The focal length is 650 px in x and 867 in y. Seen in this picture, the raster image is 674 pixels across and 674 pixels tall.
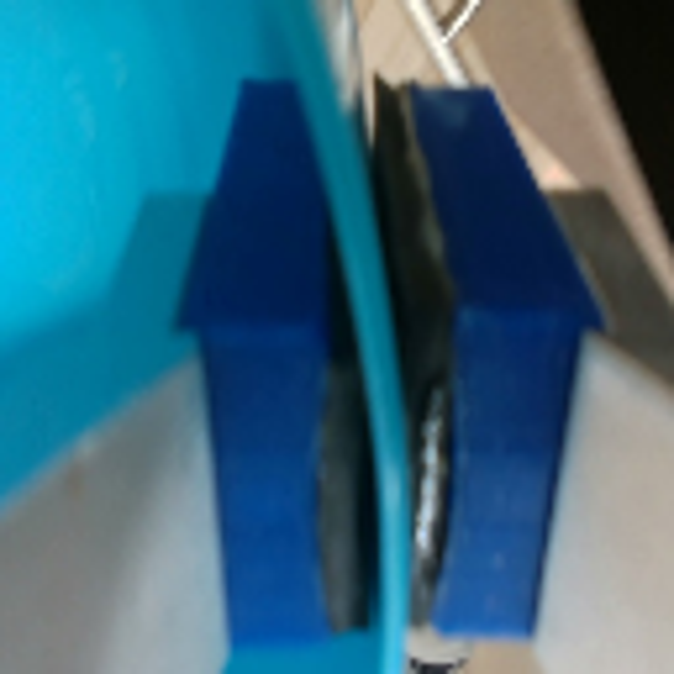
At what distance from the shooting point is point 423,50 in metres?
0.677

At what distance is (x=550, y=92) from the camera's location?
2.389ft

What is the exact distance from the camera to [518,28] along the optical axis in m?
0.691

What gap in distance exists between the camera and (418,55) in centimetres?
67.3

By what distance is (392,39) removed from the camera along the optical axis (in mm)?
654

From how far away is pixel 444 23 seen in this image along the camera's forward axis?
26.41 inches
